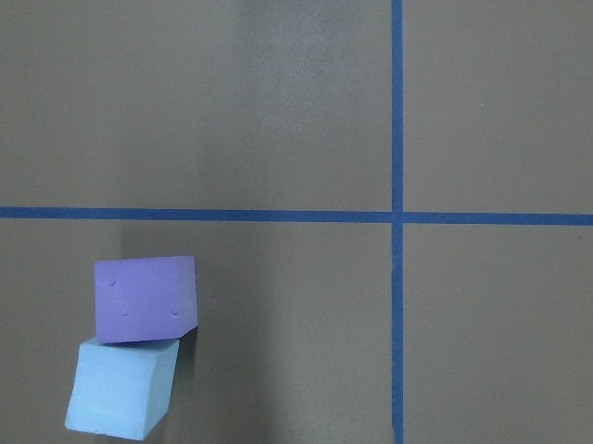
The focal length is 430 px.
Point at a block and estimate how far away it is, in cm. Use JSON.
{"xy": [120, 397], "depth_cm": 30.4}
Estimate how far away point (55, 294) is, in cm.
37.5
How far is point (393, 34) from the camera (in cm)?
39.5
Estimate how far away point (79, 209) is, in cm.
38.1
